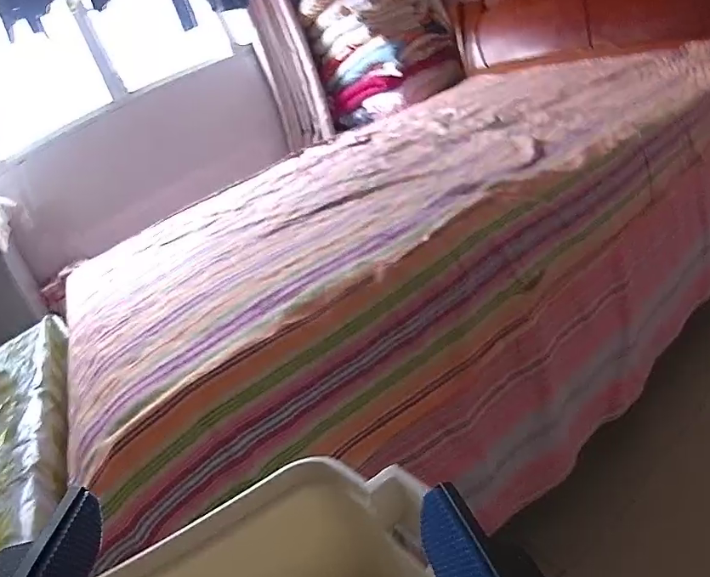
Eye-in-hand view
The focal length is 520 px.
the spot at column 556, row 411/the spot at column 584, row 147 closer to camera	spot at column 556, row 411
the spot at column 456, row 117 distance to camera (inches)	54
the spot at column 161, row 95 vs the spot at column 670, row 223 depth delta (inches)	77
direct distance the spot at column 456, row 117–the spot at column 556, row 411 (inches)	39
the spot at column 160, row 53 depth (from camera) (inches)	105
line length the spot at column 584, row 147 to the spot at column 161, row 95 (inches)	102
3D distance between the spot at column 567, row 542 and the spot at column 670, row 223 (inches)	20
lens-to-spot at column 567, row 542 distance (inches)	25
